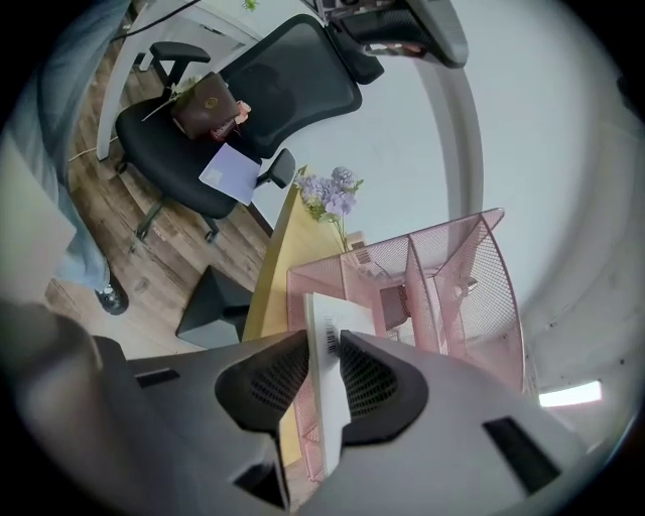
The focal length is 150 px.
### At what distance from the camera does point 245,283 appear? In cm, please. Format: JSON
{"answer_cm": 93.7}

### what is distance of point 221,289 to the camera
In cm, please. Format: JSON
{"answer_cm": 70.6}

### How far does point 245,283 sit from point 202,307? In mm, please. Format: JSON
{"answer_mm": 339}

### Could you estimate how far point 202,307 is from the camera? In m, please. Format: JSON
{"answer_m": 0.617}

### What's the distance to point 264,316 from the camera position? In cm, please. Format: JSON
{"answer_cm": 15.3}

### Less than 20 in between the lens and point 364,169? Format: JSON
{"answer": false}

